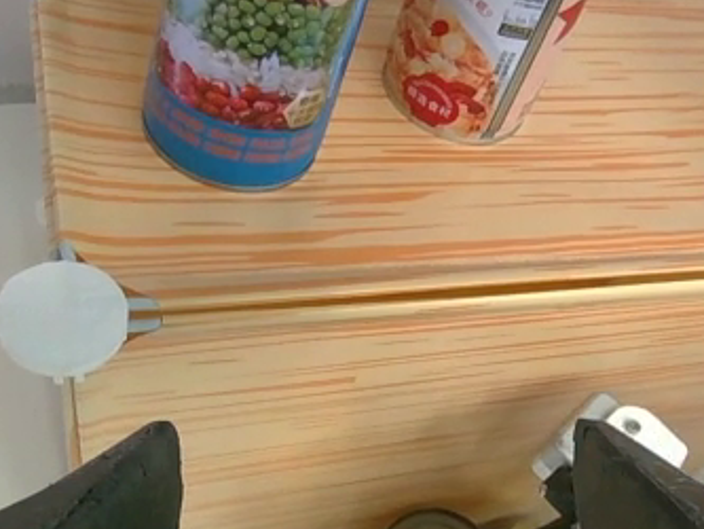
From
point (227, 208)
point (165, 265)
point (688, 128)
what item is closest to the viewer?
point (165, 265)

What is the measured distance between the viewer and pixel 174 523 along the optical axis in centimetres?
14.1

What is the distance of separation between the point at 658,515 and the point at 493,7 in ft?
0.74

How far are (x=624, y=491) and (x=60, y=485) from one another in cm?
7.9

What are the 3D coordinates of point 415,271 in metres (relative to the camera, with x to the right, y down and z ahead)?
(0.022, 0.003, 0.281)

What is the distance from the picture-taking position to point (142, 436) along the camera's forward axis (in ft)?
0.44

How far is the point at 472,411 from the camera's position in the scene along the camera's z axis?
369 mm

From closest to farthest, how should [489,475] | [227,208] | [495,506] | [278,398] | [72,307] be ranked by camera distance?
[72,307]
[227,208]
[278,398]
[489,475]
[495,506]

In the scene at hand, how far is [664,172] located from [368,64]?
5.34 inches

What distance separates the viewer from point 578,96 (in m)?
0.38

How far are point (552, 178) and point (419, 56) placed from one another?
7.3 cm

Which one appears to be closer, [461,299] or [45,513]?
[45,513]

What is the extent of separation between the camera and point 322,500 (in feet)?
1.38

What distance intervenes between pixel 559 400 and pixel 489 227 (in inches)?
4.70

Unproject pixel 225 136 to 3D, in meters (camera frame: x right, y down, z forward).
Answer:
(-0.040, -0.040, 0.270)

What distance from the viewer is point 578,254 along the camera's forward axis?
0.30m

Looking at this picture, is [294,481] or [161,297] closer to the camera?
[161,297]

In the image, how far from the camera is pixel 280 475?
373mm

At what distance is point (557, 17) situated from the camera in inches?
11.73

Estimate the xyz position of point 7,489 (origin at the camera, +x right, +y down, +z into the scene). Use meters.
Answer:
(-0.218, 0.143, 0.517)

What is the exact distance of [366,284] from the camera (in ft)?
0.89

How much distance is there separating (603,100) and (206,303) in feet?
0.72

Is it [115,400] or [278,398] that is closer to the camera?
[115,400]
